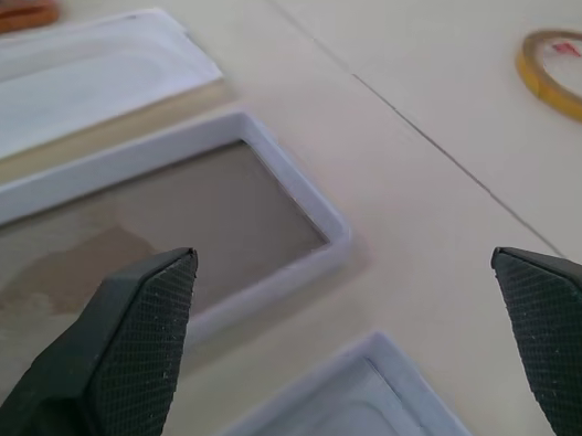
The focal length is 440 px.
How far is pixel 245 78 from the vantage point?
0.920 feet

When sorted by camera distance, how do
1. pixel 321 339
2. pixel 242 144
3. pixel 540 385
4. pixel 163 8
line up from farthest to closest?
pixel 163 8, pixel 242 144, pixel 321 339, pixel 540 385

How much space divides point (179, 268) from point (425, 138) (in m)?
0.206

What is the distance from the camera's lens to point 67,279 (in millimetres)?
185

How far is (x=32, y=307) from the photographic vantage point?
0.578 ft

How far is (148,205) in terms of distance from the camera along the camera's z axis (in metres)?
0.212

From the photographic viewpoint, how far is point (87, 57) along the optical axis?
28.0 cm

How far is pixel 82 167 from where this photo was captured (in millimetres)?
207

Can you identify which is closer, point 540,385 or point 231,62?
point 540,385

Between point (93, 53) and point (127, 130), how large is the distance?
0.079 m

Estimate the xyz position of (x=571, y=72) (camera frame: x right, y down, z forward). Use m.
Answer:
(0.212, -0.110, 0.321)

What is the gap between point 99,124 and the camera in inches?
9.54

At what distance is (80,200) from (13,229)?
3.0 cm

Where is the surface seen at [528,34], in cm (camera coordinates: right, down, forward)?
(19.4, -15.0, 34.9)

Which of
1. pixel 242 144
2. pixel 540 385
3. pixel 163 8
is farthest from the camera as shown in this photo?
pixel 163 8

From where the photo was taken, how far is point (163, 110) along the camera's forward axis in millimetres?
256

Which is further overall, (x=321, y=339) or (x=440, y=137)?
(x=440, y=137)

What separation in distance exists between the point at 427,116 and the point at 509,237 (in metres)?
0.096

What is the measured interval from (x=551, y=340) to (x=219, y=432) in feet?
0.387

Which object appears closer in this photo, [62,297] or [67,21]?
[62,297]

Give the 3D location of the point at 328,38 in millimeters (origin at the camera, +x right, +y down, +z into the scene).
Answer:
(28, -131, 320)

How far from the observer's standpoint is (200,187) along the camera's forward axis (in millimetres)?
221

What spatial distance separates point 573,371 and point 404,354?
10.4cm
